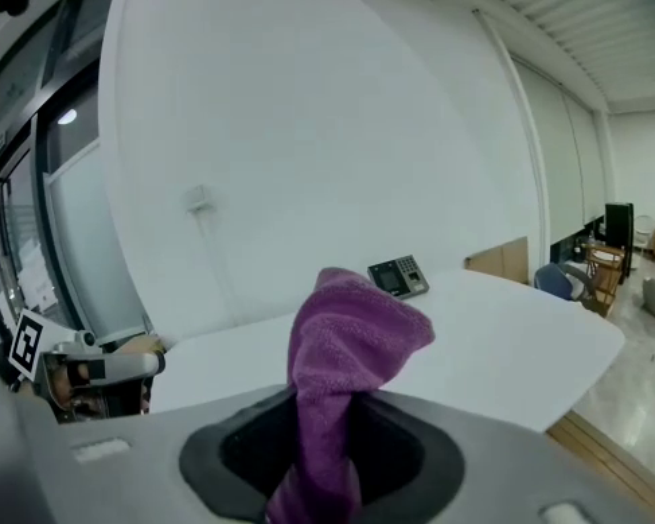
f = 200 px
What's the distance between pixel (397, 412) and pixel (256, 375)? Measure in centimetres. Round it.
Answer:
44 centimetres
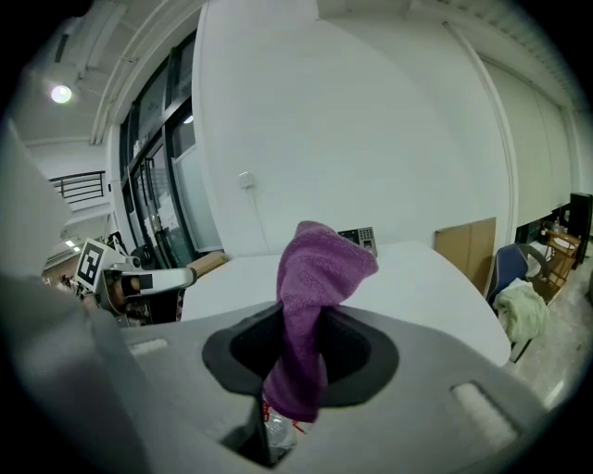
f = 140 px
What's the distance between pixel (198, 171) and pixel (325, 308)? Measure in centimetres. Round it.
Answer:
184 centimetres
